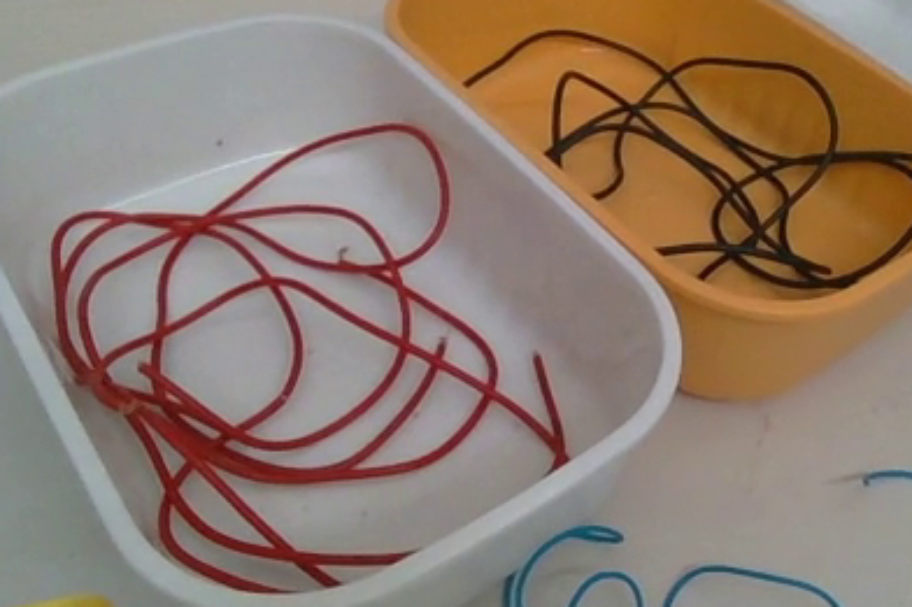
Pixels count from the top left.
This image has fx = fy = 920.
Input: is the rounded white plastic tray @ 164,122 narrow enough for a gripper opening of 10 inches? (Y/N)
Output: Y.
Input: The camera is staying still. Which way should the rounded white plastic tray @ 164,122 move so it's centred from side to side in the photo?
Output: right
